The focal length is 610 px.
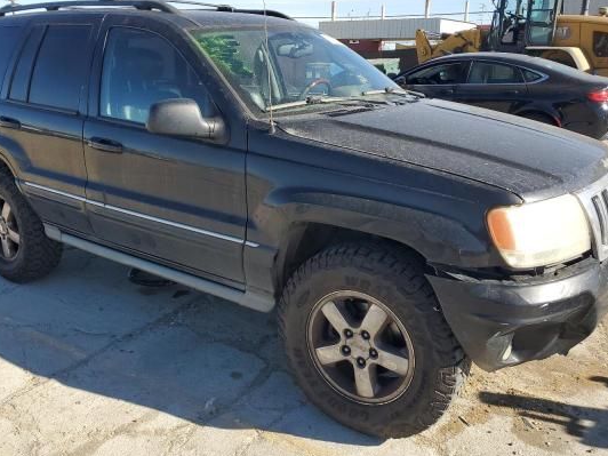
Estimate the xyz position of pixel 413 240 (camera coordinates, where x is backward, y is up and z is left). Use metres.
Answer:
(-2.51, -0.05, -0.44)

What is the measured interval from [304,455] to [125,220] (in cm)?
170

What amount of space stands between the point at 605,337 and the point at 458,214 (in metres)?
2.04

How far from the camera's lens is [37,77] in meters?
4.05

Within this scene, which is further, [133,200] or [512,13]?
[512,13]

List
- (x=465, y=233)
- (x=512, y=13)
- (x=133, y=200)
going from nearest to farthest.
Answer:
1. (x=465, y=233)
2. (x=133, y=200)
3. (x=512, y=13)

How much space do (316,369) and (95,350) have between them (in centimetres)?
149

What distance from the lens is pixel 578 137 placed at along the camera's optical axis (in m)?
3.42

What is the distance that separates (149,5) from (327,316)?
2193 mm

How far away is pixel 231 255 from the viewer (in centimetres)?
314

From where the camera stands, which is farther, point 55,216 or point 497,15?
point 497,15

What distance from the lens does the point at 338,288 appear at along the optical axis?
109 inches

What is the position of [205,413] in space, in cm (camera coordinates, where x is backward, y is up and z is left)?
(-308, -93, 50)

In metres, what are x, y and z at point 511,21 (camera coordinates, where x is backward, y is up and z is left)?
(-16.08, 5.38, -5.39)

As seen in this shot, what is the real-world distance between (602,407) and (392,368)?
120 centimetres

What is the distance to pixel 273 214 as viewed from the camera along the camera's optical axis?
9.47 ft

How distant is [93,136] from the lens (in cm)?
360

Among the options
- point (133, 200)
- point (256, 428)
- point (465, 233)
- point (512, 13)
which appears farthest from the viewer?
point (512, 13)

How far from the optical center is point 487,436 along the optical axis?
9.54ft

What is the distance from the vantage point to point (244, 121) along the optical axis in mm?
2994

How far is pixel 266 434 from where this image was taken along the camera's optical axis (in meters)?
2.92

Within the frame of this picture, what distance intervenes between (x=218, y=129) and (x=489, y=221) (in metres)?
1.38

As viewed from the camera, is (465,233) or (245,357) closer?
(465,233)
